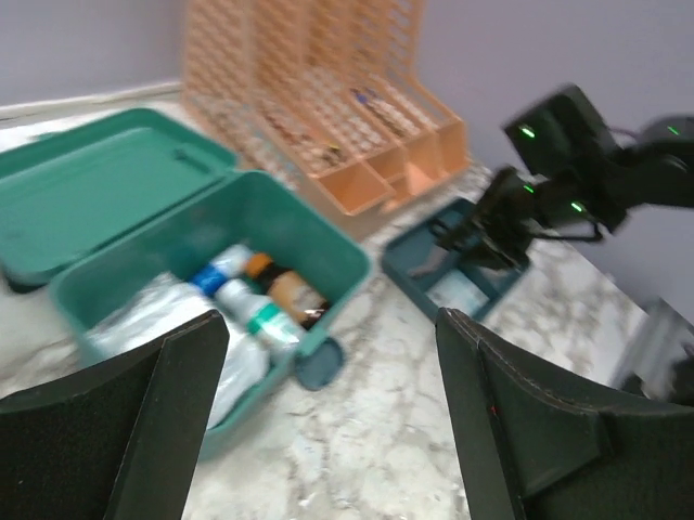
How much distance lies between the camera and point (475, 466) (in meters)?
0.107

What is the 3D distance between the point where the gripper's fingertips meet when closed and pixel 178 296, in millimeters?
253

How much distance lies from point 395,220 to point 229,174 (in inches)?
11.21

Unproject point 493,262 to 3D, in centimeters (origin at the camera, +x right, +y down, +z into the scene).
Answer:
(17.3, -0.4, 51.4)

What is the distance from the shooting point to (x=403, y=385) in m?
0.473

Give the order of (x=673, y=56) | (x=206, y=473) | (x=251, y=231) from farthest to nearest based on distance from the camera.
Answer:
(x=673, y=56) → (x=251, y=231) → (x=206, y=473)

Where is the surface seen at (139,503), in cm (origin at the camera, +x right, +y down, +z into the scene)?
(-4.3, 4.9, 8.6)

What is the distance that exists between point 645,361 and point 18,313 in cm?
78.8

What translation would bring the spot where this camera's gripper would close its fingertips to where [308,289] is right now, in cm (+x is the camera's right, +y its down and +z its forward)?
(-3.8, 0.7, 29.9)

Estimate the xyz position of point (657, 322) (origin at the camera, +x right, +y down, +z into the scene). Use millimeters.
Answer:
(504, 93, 691)

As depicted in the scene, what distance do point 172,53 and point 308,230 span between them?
397 mm

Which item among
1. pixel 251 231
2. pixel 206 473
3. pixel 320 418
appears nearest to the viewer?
pixel 206 473

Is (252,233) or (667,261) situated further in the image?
(667,261)

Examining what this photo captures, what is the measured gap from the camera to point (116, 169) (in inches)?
16.28

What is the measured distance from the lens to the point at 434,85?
0.836 meters

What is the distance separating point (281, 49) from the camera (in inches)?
21.11

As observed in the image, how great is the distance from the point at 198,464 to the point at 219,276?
0.174 m

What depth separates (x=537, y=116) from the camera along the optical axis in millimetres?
379

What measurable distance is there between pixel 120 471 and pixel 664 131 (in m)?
0.422

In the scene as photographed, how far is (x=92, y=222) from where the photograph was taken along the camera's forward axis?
1.192 ft

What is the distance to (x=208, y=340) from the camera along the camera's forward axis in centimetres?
12.9

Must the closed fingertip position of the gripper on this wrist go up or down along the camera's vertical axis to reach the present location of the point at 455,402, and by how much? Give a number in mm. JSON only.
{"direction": "down", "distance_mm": 21}

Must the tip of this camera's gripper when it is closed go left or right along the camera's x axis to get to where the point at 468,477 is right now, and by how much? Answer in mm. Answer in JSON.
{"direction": "right", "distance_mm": 39}

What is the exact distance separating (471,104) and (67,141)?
66.7 centimetres

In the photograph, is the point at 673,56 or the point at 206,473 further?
the point at 673,56

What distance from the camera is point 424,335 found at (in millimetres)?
522

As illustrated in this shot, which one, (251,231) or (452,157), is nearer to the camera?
(251,231)
